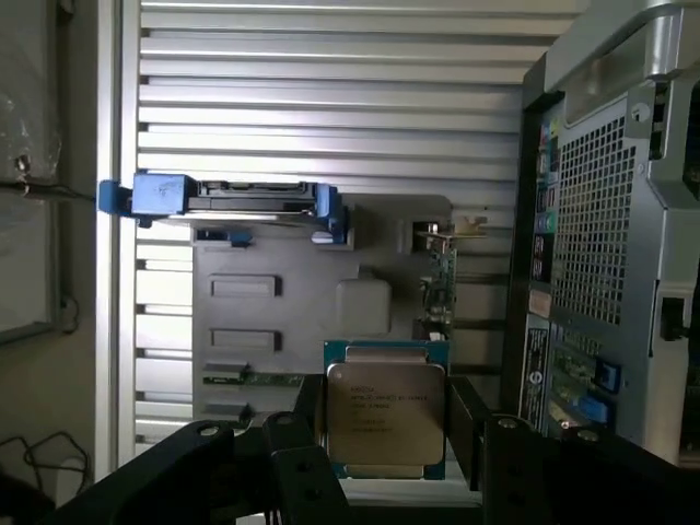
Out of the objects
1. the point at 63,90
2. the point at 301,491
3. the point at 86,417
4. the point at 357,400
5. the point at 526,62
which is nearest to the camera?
the point at 301,491

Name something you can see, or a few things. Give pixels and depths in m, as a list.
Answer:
- cpu [385, 413]: 0.136 m
- blue-railed hard drive [235, 201]: 0.216 m

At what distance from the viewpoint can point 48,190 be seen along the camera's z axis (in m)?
0.576

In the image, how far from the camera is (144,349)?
0.388 metres

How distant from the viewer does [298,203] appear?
0.703 ft

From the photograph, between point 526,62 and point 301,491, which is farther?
point 526,62

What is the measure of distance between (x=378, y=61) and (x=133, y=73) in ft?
0.698

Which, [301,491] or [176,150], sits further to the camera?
[176,150]

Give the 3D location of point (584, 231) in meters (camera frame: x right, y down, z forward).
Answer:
(0.144, -0.022, 0.262)

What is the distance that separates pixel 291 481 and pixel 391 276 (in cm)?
29.0

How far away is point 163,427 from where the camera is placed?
0.388 m

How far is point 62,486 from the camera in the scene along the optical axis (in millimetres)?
1264

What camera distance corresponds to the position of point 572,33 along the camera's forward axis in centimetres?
26.2

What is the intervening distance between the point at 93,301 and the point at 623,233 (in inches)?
52.63

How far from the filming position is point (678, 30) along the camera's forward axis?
190mm

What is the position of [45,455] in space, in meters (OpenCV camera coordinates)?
(-0.905, 0.560, 1.268)

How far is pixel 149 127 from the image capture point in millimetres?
375

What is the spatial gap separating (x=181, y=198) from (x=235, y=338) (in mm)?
178
